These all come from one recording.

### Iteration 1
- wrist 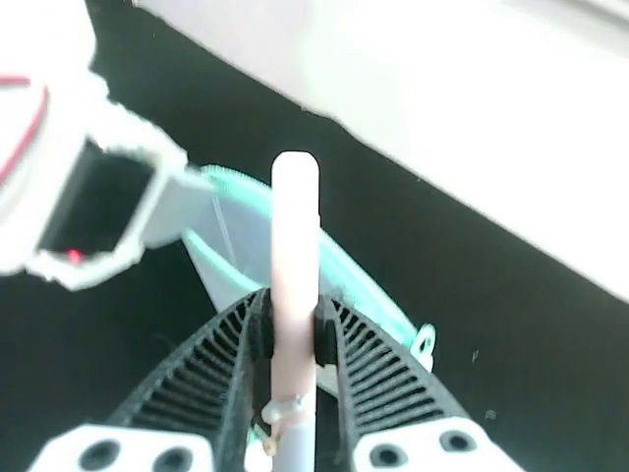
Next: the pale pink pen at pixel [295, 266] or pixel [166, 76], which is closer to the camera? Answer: The pale pink pen at pixel [295, 266].
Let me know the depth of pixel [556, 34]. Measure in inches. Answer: About 13.9 inches.
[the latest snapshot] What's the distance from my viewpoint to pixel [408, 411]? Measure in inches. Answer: About 3.3 inches.
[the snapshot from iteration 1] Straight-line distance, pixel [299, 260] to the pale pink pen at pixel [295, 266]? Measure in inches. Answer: About 0.1 inches.

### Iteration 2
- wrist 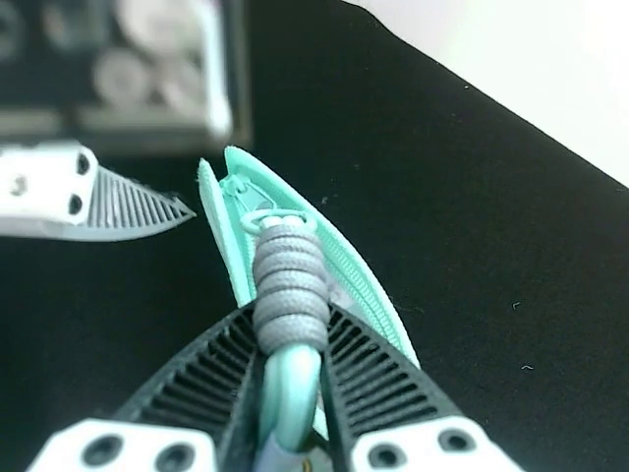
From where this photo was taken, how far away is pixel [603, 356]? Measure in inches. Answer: About 14.6 inches.
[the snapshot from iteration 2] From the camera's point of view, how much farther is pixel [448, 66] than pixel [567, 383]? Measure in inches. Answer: About 3.8 inches.
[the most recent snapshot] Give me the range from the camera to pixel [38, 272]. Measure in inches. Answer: About 14.7 inches.
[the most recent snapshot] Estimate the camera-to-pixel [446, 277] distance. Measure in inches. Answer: About 15.5 inches.
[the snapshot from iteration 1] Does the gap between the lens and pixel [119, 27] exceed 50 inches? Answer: No.
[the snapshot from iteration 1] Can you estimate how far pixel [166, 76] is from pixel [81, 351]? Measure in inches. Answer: About 14.5 inches.
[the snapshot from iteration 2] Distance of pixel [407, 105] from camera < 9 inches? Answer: No.
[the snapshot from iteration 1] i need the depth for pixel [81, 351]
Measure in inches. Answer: About 14.6 inches.
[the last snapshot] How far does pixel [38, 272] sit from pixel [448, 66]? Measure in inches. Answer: About 16.8 inches.
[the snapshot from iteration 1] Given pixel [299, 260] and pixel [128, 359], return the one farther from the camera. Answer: Pixel [128, 359].
